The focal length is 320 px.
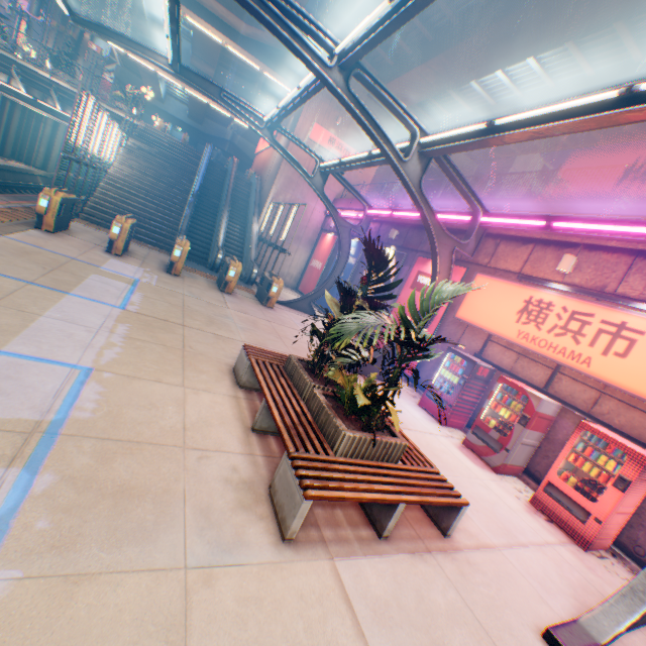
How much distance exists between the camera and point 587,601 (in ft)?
14.9

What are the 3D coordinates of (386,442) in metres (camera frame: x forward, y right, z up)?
(4.52, 0.88, -1.67)

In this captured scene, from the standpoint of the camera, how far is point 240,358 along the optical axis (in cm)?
648

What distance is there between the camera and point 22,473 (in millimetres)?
2863

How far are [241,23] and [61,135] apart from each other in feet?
69.7

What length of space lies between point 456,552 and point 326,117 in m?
23.6

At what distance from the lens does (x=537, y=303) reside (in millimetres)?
8586

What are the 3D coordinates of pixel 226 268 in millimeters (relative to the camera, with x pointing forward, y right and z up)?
(13484, -4024, 2254)

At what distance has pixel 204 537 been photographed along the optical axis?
9.93 ft

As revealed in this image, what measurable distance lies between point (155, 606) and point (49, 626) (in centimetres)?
62

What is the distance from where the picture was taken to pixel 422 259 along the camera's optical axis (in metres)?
13.1

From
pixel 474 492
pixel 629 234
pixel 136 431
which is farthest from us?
pixel 629 234

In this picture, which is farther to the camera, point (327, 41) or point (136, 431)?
point (327, 41)

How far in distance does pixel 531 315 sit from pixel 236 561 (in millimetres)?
8848

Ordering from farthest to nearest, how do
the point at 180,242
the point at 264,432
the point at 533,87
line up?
the point at 533,87 → the point at 180,242 → the point at 264,432

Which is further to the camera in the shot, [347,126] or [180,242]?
[347,126]

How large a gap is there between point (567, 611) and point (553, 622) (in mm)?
498

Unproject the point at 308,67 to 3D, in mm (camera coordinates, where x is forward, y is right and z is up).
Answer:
(7051, -319, 5586)

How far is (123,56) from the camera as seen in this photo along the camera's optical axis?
128 ft

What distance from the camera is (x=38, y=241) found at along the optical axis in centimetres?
920

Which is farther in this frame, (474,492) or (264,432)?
(474,492)

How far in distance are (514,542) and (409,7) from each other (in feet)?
27.8

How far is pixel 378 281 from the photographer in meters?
5.98
